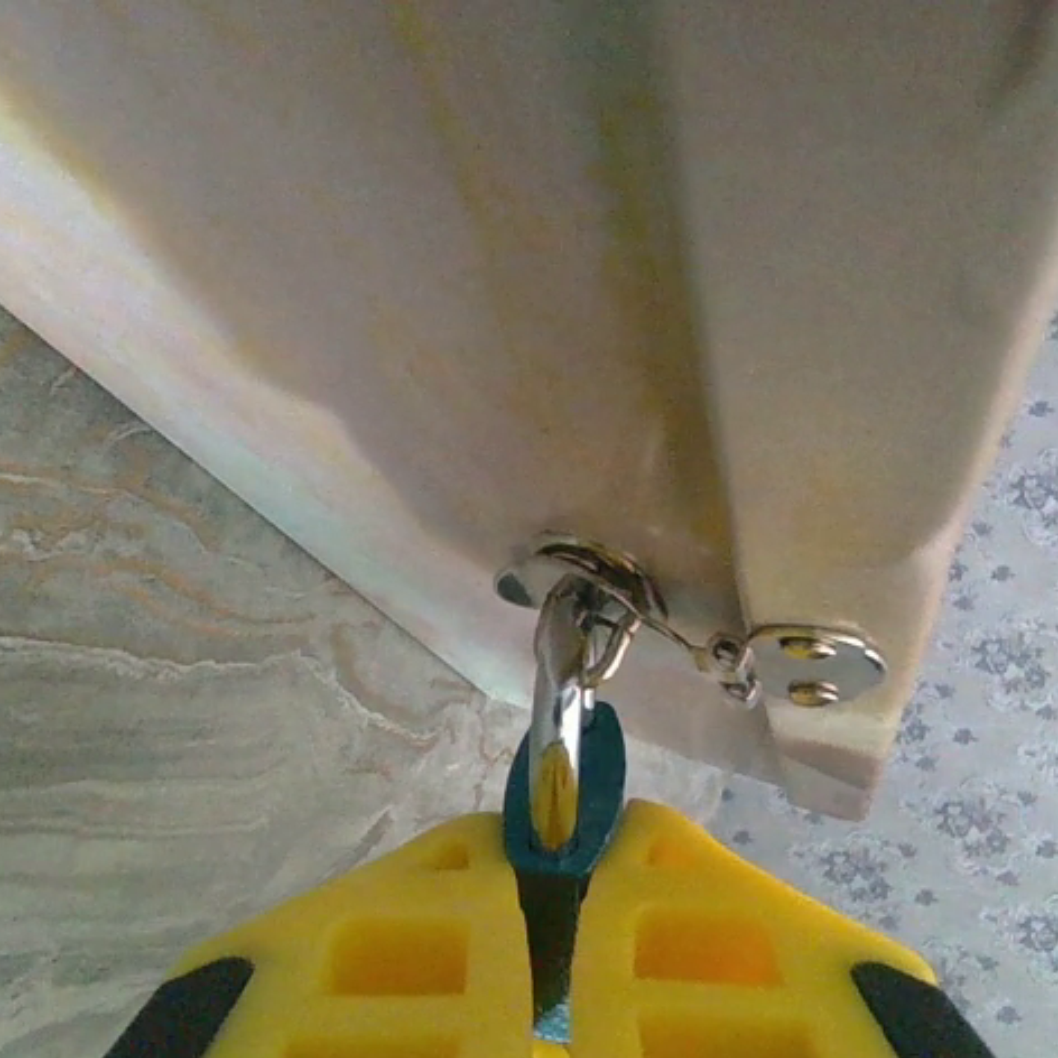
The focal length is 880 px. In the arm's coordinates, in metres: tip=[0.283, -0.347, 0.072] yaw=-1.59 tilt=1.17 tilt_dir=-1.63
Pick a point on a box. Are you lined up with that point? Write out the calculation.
Box: pixel (483, 270)
Where the gripper would land if it went straight down: (153, 733)
Error right in the picture: about -0.001 m
Error up in the picture: about 0.062 m
Picture right, in the arm's axes = (cos(yaw), sin(yaw)) = (cos(-1.59), sin(-1.59)) = (-0.019, -1.000)
Picture up, in the arm's axes = (-sin(yaw), cos(yaw)) = (1.000, -0.019)
Move = error right * picture right + error up * picture up = -0.001 * (-0.019, -1.000) + 0.062 * (1.000, -0.019) = (0.062, 0.000) m
Goal = tip + move = (0.283, -0.347) + (0.062, 0.000) = (0.345, -0.347) m
Distance to move = sqrt(0.062^2 + 0.000^2) = 0.062 m
Lined up (within 0.02 m)? 0.062 >= 0.02, so no
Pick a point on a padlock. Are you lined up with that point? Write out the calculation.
Padlock: pixel (568, 803)
Where the gripper would land if it went straight down: (153, 733)
Error right in the picture: about -0.004 m
Error up in the picture: about 0.015 m, ignoring height (the point only appears below the landing spot because of the viewpoint)
Picture right, in the arm's axes = (cos(yaw), sin(yaw)) = (cos(-1.59), sin(-1.59)) = (-0.019, -1.000)
Picture up, in the arm's axes = (-sin(yaw), cos(yaw)) = (1.000, -0.019)
Move = error right * picture right + error up * picture up = -0.004 * (-0.019, -1.000) + 0.015 * (1.000, -0.019) = (0.015, 0.004) m
Goal = tip + move = (0.283, -0.347) + (0.015, 0.004) = (0.298, -0.343) m
Distance to move = sqrt(0.015^2 + 0.004^2) = 0.016 m
Lined up (within 0.02 m)? 0.016 < 0.02, so yes
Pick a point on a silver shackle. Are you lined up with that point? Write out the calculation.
Silver shackle: pixel (568, 684)
Where the gripper would land if it went straight down: (153, 733)
Error right in the picture: about 0.003 m
Error up in the picture: about 0.023 m
Picture right, in the arm's axes = (cos(yaw), sin(yaw)) = (cos(-1.59), sin(-1.59)) = (-0.019, -1.000)
Picture up, in the arm's axes = (-sin(yaw), cos(yaw)) = (1.000, -0.019)
Move = error right * picture right + error up * picture up = 0.003 * (-0.019, -1.000) + 0.023 * (1.000, -0.019) = (0.023, -0.003) m
Goal = tip + move = (0.283, -0.347) + (0.023, -0.003) = (0.306, -0.350) m
Distance to move = sqrt(0.023^2 + (-0.003)^2) = 0.023 m
Lined up (within 0.02 m)? 0.023 >= 0.02, so no
